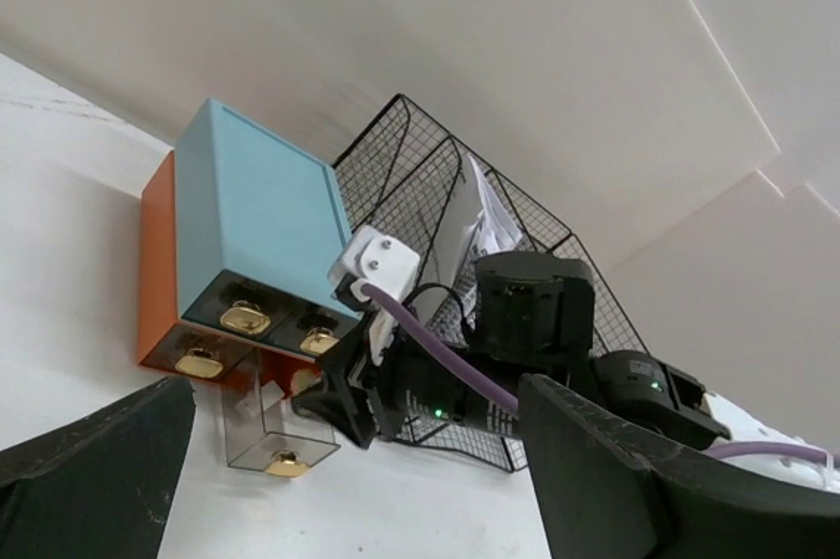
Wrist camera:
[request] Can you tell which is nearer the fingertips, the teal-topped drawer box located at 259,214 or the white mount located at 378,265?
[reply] The white mount.
